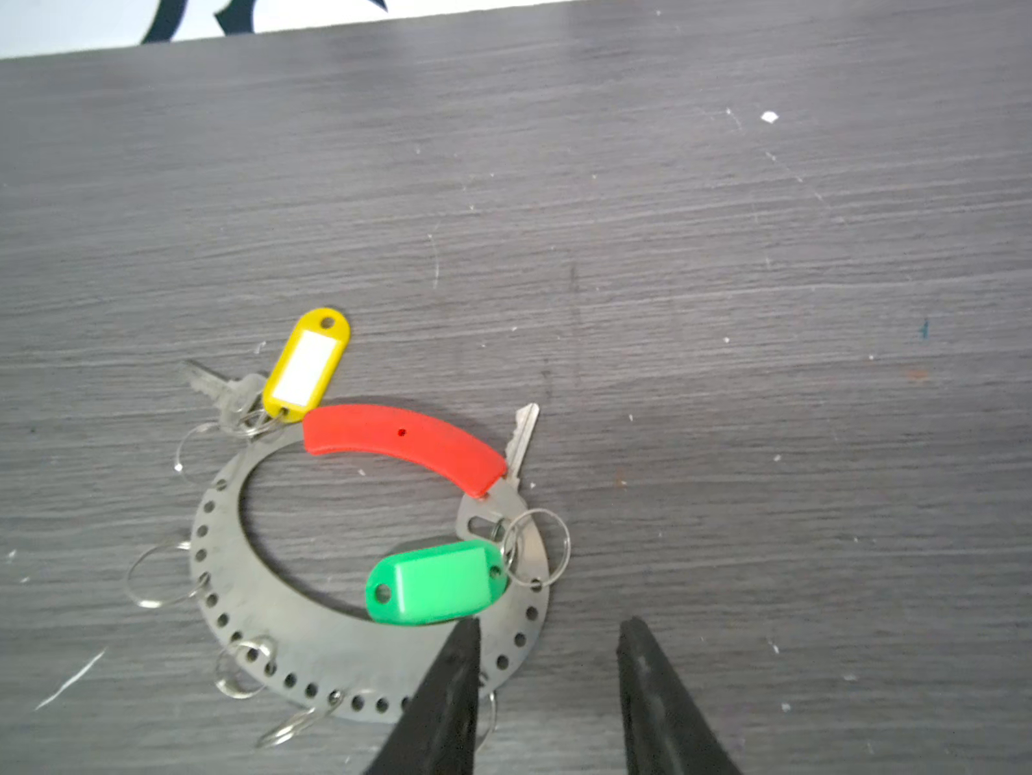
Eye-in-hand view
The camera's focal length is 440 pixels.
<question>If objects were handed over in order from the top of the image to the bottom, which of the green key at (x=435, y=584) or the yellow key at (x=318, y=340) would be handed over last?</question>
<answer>the green key</answer>
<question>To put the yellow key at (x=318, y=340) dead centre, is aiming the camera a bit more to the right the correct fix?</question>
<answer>no</answer>
